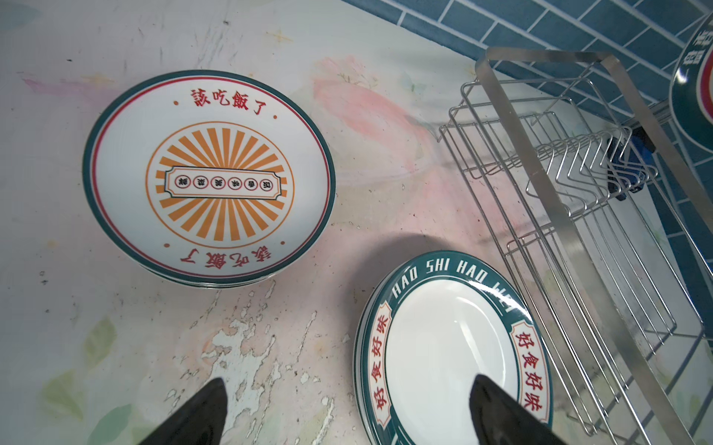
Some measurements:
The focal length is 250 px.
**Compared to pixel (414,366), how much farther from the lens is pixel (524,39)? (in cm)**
20.4 centimeters

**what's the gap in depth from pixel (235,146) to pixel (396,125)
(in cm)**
11.7 centimeters

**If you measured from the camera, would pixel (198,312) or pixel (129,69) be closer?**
pixel (198,312)

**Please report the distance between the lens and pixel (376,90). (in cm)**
34.7 centimeters

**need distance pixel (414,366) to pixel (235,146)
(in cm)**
26.0 centimeters

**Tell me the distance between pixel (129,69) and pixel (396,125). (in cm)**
29.6 centimeters

